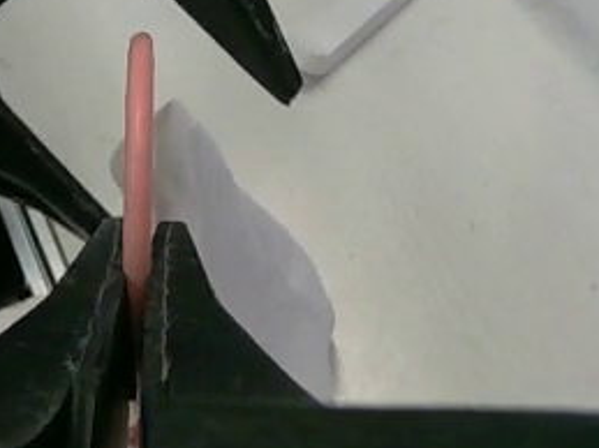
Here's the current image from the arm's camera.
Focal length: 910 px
The distance between the lens and pixel <410, 299> is 22.4 inches.
When pixel <91, 287> and pixel <33, 123> are compared by camera distance, the farther is pixel <33, 123>.
In camera coordinates, pixel <75, 382> has a depth of 3.2 inches.
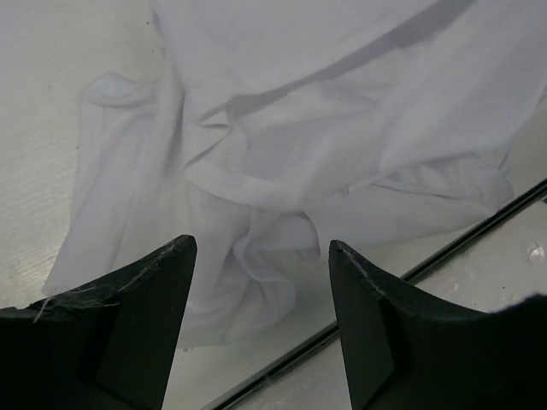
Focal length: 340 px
The distance between the lens and pixel <398, 284> is 3.7 inches.
When pixel <96, 148> and pixel <449, 202> are compared by camera distance, the farther is pixel <449, 202>.
In camera coordinates, pixel <362, 108> has a depth of 11.2 inches.
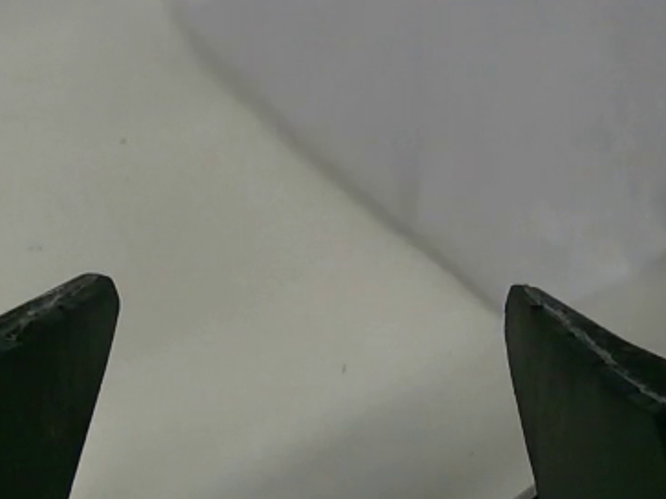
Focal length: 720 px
The distance between the lens and pixel <240, 81> is 17.8 inches.
In camera coordinates, pixel <425, 200> has a depth of 18.4 inches.
